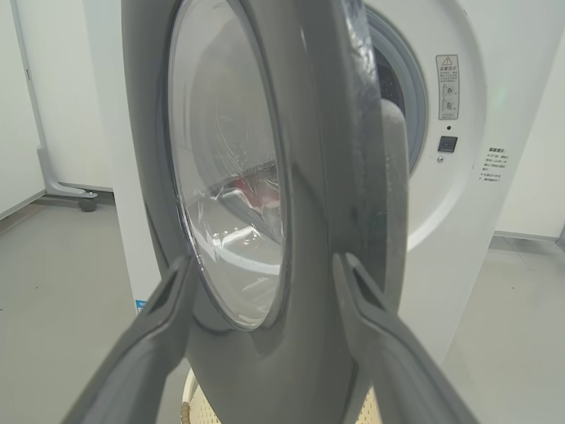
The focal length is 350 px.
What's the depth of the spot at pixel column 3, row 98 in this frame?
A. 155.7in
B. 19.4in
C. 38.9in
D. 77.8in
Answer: C. 38.9in
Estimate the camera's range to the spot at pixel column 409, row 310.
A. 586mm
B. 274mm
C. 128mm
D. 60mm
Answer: A. 586mm
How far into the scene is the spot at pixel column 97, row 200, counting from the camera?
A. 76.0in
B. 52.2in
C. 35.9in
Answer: B. 52.2in
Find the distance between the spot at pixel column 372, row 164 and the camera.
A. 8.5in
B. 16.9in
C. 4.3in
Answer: C. 4.3in
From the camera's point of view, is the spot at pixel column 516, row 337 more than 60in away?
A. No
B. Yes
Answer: A. No
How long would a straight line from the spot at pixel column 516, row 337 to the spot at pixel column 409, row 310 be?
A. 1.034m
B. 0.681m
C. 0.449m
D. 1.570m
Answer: C. 0.449m
